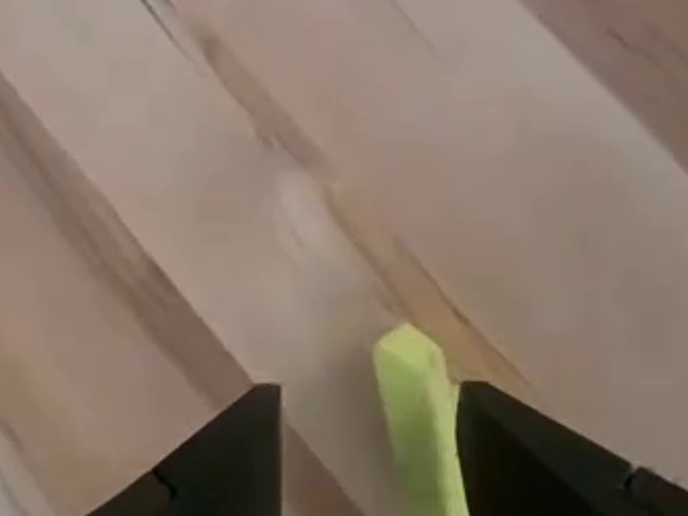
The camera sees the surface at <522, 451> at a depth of 7.9 cm.
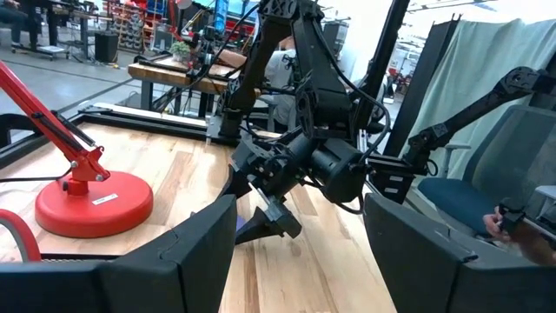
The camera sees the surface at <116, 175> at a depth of 46.4 cm.
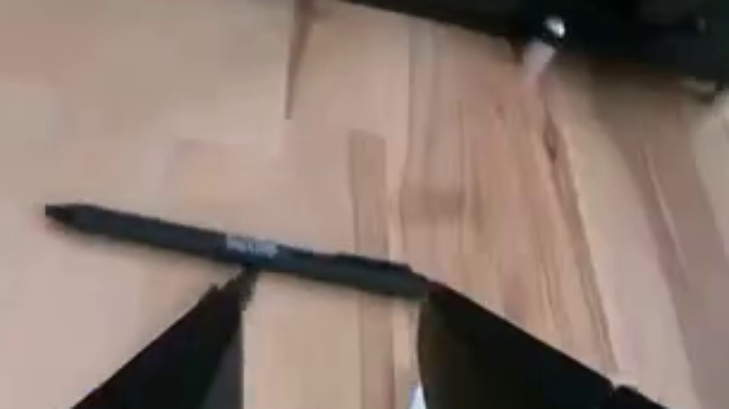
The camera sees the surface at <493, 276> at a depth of 30.3 cm.
